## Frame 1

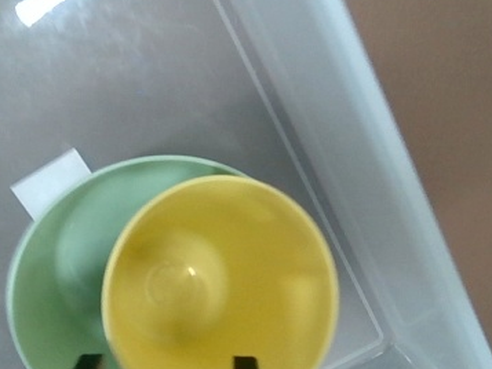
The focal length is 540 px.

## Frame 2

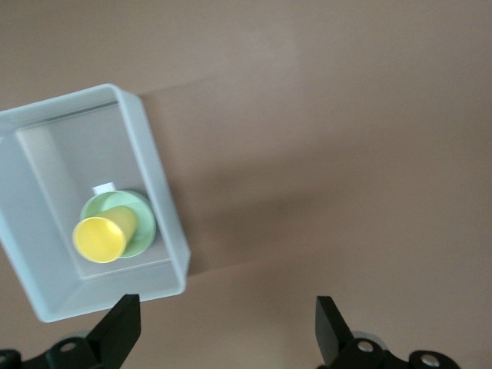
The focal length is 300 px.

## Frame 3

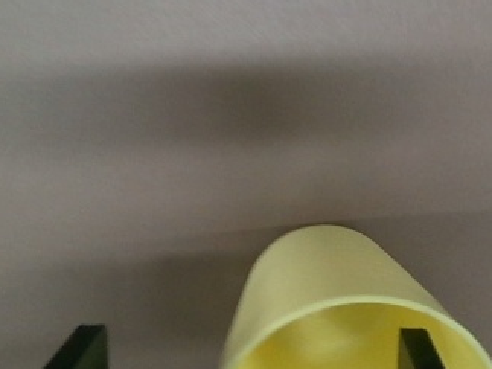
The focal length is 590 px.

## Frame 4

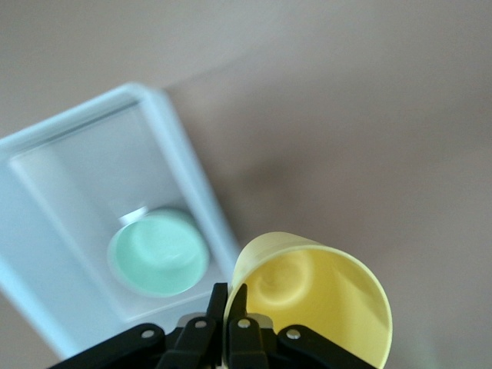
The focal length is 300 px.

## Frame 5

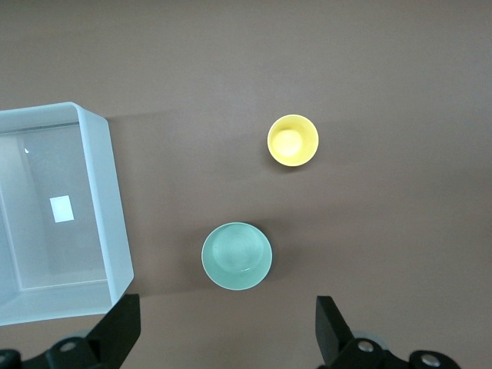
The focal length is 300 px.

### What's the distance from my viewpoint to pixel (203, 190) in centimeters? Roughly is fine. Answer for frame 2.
approx. 53 cm

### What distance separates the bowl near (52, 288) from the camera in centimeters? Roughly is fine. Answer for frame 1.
approx. 24 cm

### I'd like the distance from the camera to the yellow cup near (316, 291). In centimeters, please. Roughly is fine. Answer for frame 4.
approx. 21 cm

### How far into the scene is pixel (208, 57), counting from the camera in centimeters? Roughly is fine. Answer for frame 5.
approx. 51 cm

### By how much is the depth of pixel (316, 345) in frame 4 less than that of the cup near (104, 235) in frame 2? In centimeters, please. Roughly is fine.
35 cm

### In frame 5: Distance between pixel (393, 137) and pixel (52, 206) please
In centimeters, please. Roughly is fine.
approx. 63 cm

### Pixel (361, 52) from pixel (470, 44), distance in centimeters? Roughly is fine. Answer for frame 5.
approx. 19 cm

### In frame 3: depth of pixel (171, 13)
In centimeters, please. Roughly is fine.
approx. 21 cm

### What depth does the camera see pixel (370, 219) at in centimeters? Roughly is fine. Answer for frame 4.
approx. 42 cm

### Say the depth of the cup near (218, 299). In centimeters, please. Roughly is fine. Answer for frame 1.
approx. 23 cm

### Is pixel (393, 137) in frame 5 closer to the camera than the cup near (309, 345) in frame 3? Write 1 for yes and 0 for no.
0

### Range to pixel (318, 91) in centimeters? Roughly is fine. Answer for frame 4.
approx. 36 cm

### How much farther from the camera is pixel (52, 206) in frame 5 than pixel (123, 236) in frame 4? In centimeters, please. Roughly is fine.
12 cm

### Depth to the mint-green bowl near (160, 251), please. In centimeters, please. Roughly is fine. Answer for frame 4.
approx. 43 cm

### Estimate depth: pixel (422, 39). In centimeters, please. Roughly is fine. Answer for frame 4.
approx. 34 cm

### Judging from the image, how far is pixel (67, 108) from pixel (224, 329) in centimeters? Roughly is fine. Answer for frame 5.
approx. 47 cm

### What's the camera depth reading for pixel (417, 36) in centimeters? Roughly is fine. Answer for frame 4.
approx. 34 cm

